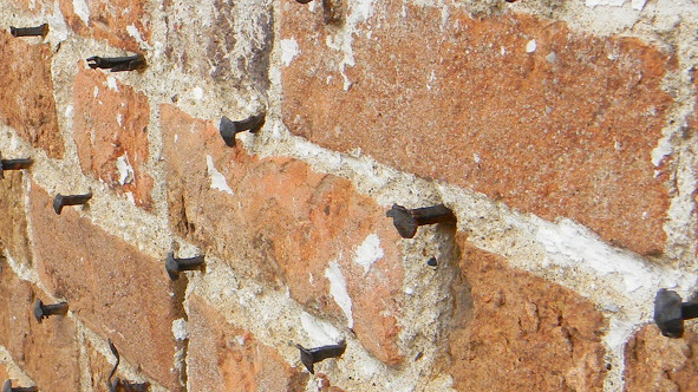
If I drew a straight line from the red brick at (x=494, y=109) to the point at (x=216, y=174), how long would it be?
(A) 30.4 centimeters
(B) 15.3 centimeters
A
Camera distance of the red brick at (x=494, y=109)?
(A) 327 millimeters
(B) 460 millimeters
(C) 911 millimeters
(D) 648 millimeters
C
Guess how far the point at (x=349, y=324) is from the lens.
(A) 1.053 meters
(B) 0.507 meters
A
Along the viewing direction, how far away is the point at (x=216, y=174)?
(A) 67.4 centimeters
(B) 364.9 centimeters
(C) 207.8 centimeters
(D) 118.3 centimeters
D
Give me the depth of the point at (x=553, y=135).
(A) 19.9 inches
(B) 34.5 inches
B
